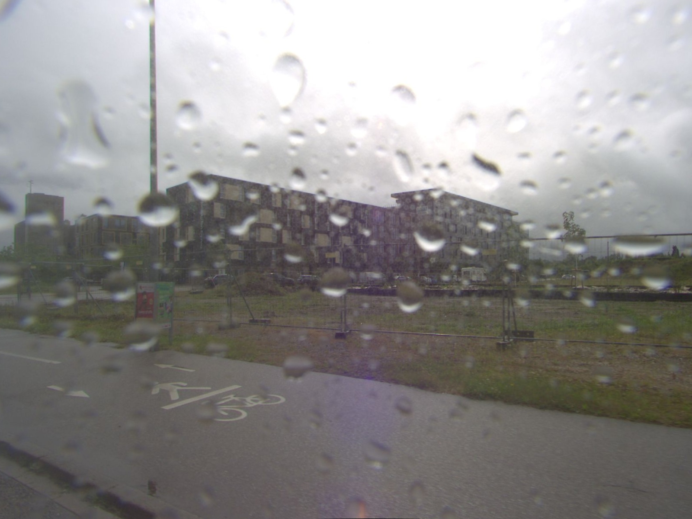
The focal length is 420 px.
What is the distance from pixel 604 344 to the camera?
324 inches

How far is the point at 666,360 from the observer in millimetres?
6488

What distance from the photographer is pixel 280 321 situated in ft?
41.8

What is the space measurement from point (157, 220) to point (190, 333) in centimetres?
335

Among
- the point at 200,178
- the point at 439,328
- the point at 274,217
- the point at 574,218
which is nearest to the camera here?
the point at 439,328

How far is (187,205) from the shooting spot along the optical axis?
7144cm

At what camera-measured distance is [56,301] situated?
2107 centimetres

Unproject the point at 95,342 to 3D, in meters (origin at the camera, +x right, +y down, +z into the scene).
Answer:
(-5.32, 1.70, 9.32)

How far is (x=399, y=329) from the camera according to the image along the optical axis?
437 inches

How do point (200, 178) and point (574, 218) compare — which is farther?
point (200, 178)

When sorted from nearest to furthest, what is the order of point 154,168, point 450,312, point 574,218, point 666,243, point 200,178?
1. point 666,243
2. point 154,168
3. point 450,312
4. point 574,218
5. point 200,178

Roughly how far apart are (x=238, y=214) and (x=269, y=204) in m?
6.25

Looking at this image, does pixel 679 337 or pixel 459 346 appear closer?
pixel 459 346

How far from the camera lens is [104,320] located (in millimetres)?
12743

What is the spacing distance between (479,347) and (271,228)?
67.3 meters

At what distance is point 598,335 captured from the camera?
934 cm

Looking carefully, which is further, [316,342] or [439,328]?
[439,328]

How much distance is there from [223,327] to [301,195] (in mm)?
68887

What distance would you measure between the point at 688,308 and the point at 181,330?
20.5m

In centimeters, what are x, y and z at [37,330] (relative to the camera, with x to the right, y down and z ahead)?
(-781, 174, 1120)

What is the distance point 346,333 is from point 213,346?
108 inches

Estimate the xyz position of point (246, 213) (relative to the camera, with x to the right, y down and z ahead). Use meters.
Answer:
(-16.01, -7.07, 69.84)

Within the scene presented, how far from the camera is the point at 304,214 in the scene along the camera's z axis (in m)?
78.6
